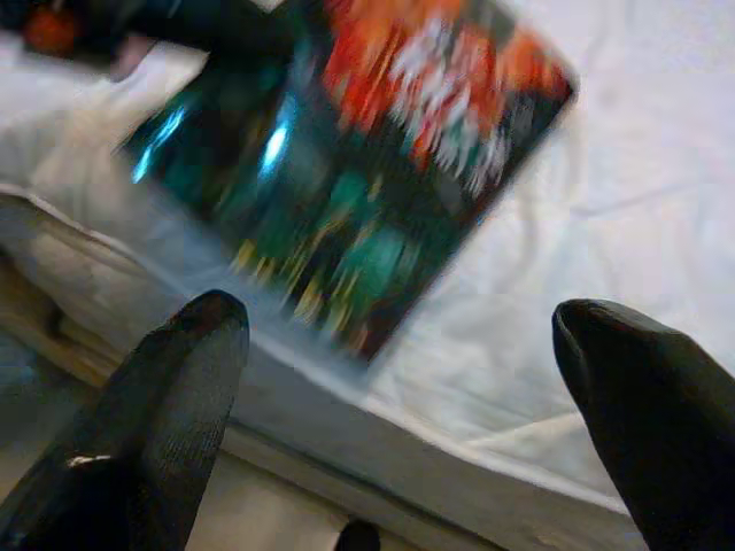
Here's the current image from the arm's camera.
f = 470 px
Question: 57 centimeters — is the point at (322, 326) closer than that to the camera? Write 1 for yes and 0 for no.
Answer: 1

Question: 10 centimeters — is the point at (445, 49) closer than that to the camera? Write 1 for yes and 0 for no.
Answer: 0

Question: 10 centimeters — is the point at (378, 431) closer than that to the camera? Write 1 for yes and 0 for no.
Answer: 0

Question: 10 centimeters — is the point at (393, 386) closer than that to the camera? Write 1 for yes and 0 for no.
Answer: 0

